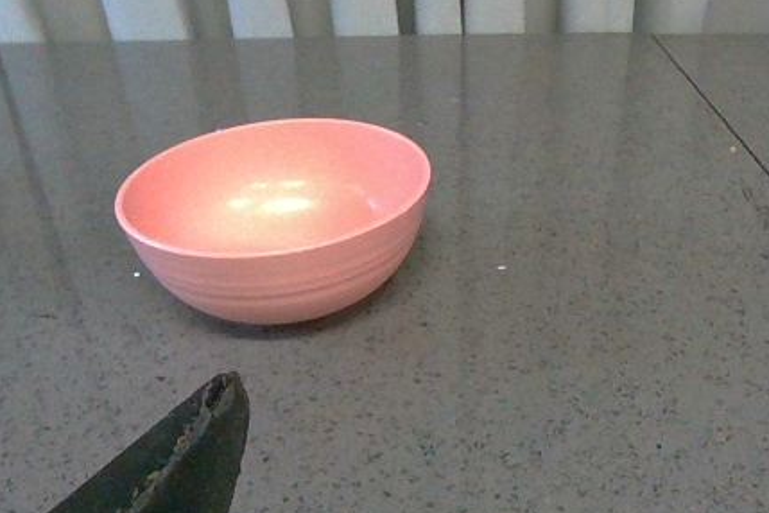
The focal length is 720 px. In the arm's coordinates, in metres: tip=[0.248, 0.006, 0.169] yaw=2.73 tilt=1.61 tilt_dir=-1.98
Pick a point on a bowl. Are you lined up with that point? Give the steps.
Bowl: pixel (275, 219)
Spot straight below the gripper: below the image
Offset right in the image ~ -0.108 m
Offset up in the image ~ 0.258 m
Image right, in the arm's axes = (cos(yaw), sin(yaw)) = (cos(2.73), sin(2.73)) = (-0.916, 0.400)
Image up, in the arm's axes = (-sin(yaw), cos(yaw)) = (-0.400, -0.916)
Move = offset right * image right + offset up * image up = -0.108 * (-0.916, 0.400) + 0.258 * (-0.400, -0.916) = (-0.004, -0.280) m
Goal = tip + move = (0.248, 0.006) + (-0.004, -0.280) = (0.244, -0.274) m
Length of the move = sqrt((-0.004)**2 + (-0.280)**2) = 0.280 m
Lined up (within 0.02 m)? 0.280 >= 0.02, so no
